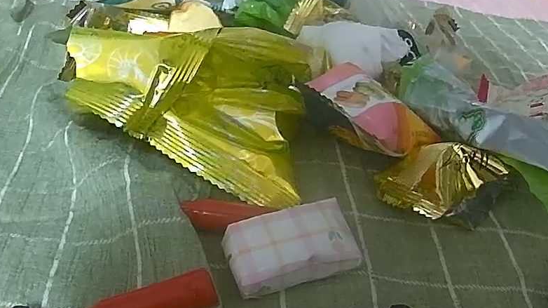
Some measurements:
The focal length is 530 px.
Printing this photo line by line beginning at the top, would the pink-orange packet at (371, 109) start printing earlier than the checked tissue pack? yes
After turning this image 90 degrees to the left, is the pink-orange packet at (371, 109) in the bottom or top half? top
